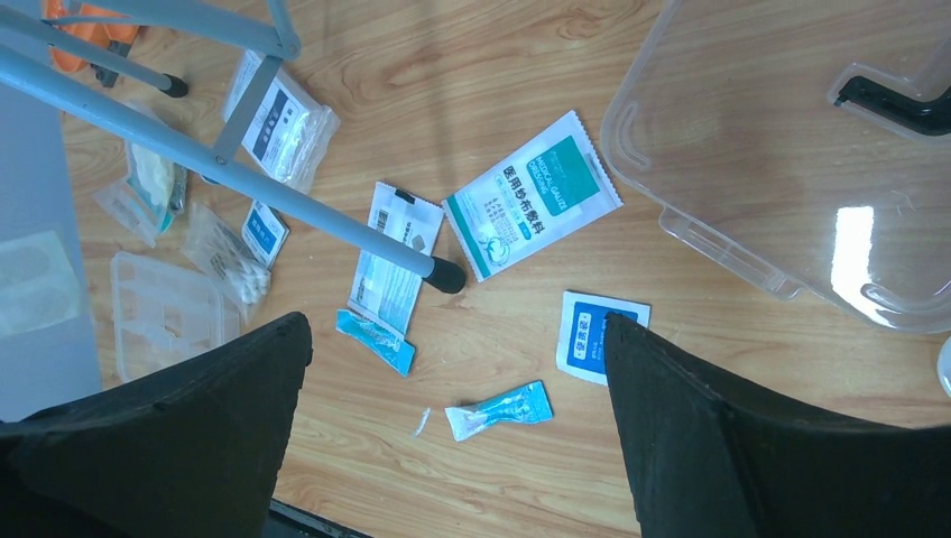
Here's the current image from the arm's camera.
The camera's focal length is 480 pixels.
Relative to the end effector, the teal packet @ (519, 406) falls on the right.
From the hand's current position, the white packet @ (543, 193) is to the right.
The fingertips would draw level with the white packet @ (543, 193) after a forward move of 0.13 metres.
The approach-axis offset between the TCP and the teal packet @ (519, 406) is 0.05 metres.
